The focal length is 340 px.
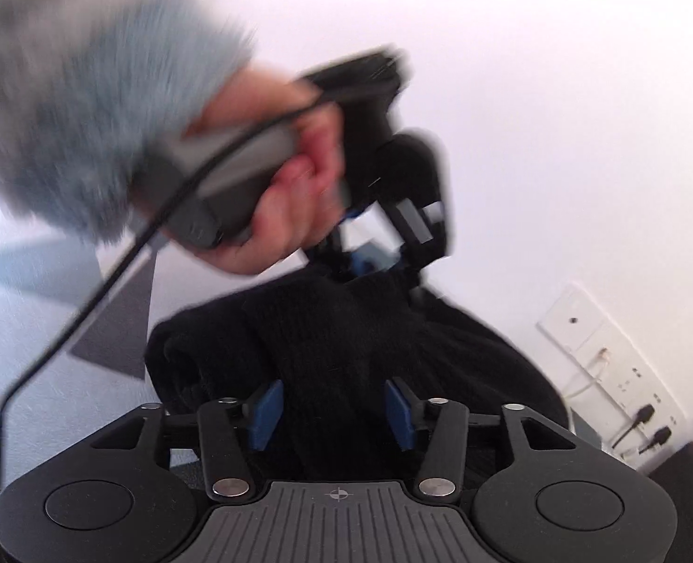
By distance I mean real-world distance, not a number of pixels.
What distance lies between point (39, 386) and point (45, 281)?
0.325ft

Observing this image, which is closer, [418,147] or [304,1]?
[418,147]

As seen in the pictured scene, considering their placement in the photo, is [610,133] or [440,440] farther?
[610,133]

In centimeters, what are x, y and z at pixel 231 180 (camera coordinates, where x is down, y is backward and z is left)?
(-3.6, -11.4, 4.0)

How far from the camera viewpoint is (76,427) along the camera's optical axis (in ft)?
0.45

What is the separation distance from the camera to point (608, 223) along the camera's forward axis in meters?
0.44

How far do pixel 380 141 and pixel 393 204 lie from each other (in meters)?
0.04

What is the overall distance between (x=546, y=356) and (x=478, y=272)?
0.638 ft

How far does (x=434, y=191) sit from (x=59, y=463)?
7.99 inches

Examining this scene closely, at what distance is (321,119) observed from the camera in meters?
0.14

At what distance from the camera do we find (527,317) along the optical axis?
53.1 centimetres

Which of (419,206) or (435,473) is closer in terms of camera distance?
(435,473)

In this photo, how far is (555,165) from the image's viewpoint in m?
0.46

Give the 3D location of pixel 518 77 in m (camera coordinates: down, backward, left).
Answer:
(-0.331, -0.443, -0.279)

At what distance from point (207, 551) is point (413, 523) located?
0.03 metres

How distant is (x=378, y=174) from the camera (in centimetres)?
19.0

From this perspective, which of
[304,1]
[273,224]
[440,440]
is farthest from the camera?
[304,1]

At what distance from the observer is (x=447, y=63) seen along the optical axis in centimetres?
47.9

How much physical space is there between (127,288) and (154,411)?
0.21 meters

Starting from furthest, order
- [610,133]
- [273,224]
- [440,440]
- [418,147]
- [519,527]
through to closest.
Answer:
[610,133], [418,147], [273,224], [440,440], [519,527]

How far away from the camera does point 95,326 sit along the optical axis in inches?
7.64

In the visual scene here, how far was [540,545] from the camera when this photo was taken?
3.6 cm

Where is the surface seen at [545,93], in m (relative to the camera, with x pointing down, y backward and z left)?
(-0.302, -0.434, -0.318)
